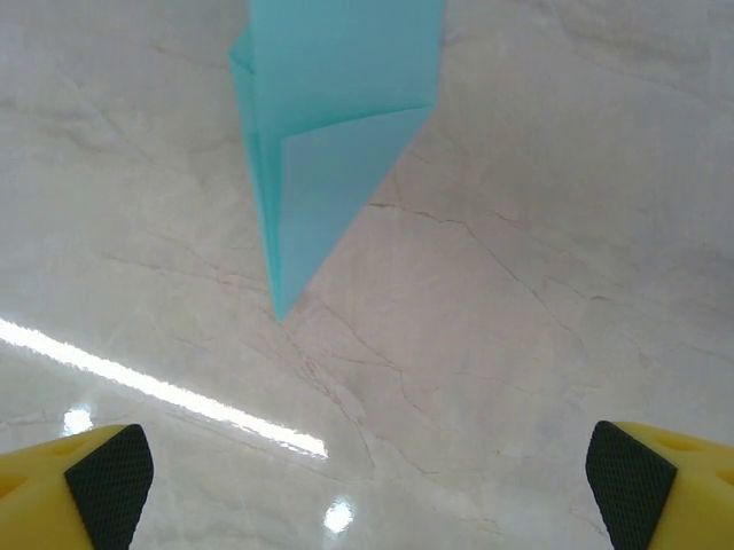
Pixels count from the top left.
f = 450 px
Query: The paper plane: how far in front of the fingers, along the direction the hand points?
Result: Approx. 164 millimetres.
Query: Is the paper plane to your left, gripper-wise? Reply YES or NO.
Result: YES.
